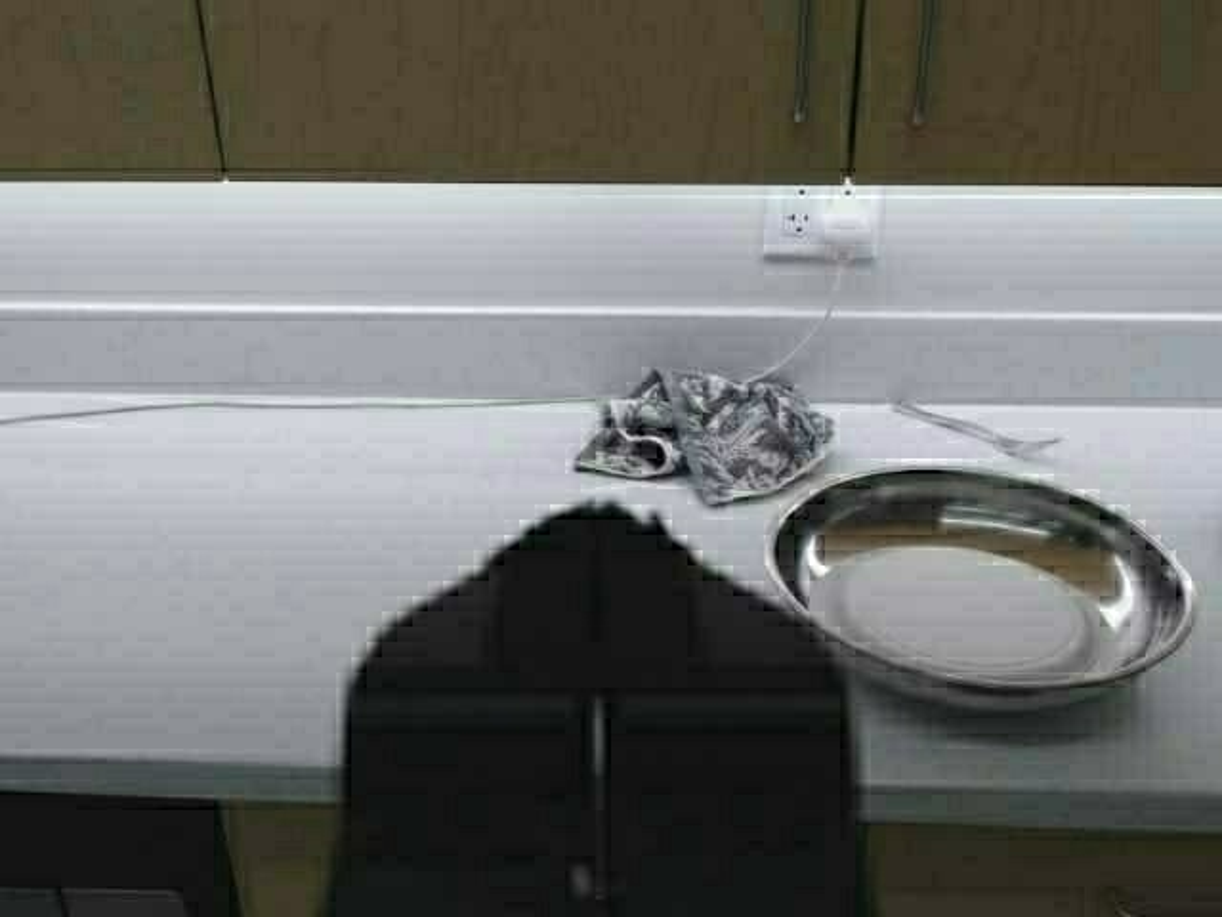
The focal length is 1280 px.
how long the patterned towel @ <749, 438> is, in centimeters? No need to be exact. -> 20 centimeters
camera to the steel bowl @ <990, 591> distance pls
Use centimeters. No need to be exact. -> 98 centimeters
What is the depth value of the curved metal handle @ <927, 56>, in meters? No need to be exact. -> 0.82 meters
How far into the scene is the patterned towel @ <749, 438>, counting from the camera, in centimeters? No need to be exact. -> 115 centimeters
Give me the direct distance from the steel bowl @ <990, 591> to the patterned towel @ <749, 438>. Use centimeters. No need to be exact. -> 27 centimeters
